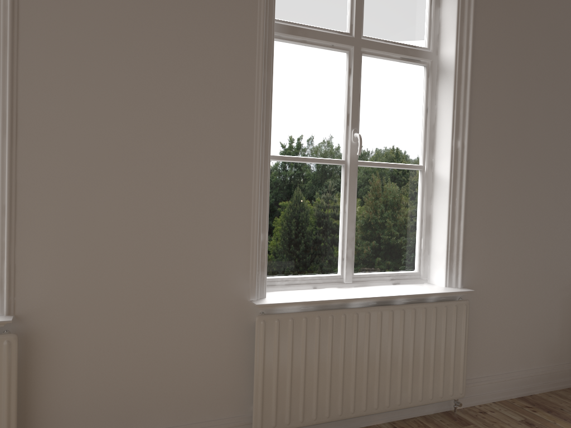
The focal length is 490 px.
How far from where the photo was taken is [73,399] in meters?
1.93

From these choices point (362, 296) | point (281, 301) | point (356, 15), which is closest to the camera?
point (281, 301)

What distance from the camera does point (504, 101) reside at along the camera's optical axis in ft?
9.12

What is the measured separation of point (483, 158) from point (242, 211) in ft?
4.70

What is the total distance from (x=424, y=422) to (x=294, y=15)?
2167 millimetres

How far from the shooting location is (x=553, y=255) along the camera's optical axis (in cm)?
300

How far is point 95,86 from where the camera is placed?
75.1 inches

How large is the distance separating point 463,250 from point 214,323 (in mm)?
1415

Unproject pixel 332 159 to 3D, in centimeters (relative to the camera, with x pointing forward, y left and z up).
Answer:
(257, -24, 29)

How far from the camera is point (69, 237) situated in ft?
6.22

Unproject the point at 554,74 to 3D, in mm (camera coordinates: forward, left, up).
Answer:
(2932, -1595, 828)

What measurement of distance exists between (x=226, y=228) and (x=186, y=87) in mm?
614

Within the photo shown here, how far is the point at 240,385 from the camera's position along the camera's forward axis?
2.21m

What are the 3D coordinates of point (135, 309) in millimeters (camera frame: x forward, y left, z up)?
(2009, 610, -388)

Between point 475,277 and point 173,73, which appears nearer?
point 173,73

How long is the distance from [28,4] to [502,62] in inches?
92.5

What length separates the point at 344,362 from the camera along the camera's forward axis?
7.67 ft

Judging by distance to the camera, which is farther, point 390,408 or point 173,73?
point 390,408

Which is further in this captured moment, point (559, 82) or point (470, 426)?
point (559, 82)

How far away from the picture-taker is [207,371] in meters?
2.14

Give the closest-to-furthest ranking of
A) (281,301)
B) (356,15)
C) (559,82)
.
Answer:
(281,301) < (356,15) < (559,82)

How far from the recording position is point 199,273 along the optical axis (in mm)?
2109

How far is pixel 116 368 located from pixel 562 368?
8.70ft
